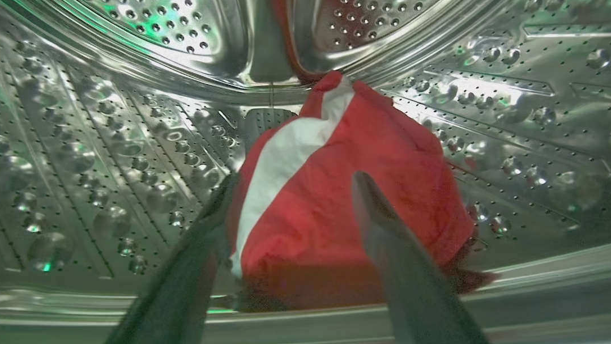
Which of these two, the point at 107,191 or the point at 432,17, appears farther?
the point at 432,17

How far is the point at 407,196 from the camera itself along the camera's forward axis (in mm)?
213

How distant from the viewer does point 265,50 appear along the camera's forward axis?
323mm

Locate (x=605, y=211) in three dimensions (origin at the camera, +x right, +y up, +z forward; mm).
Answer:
(193, -26, 173)

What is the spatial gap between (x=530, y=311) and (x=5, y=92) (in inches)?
14.37

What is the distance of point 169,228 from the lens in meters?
0.251

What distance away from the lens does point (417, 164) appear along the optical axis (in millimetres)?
224

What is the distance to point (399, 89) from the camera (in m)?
0.328

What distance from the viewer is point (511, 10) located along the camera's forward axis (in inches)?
10.21

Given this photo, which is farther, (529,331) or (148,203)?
(148,203)

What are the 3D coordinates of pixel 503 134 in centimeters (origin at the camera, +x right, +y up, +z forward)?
(16.9, 3.2, 23.7)

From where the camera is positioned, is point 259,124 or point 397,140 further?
point 259,124

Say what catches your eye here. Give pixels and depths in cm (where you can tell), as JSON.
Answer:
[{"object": "white band", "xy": [279, 158]}, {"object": "drum", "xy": [84, 137], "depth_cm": 24.1}]

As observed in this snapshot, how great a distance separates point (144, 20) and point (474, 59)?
341mm

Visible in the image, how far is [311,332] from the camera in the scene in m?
0.144

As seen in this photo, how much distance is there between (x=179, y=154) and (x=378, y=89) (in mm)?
241

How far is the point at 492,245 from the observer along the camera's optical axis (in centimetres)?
21.4

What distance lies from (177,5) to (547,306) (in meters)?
0.360
